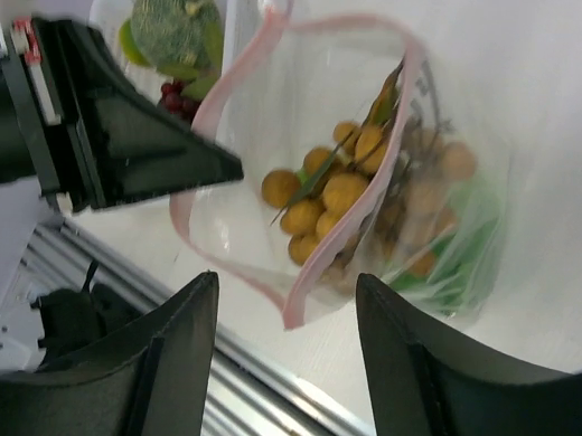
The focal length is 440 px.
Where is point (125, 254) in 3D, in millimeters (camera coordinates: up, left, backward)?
(-56, 252, -667)

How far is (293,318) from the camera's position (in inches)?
8.52

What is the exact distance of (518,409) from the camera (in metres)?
0.047

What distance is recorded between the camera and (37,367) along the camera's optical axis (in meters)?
0.480

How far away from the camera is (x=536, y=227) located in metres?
0.417

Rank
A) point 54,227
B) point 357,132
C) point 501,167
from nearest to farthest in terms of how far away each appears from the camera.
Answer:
point 357,132
point 501,167
point 54,227

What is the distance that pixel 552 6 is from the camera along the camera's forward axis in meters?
0.450

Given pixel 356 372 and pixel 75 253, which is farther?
pixel 75 253

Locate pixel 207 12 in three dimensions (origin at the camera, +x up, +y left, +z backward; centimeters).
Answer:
(26.9, 10.9, -57.6)

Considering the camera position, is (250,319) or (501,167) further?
(250,319)

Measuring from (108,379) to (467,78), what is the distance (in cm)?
50.0

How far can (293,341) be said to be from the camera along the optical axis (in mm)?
510

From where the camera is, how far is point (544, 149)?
427mm

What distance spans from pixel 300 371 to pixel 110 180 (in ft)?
1.119

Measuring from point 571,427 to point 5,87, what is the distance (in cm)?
26.8

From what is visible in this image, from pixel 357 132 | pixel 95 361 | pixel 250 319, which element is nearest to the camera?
pixel 95 361

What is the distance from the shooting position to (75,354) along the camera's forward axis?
3.16 inches

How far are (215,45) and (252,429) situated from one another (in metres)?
0.490

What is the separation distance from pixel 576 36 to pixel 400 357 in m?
0.478

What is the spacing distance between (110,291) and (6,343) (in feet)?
0.670

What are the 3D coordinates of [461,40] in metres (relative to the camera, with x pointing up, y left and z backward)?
(0.197, -0.190, -0.487)

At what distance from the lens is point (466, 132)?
466 millimetres

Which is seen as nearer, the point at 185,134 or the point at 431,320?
the point at 431,320
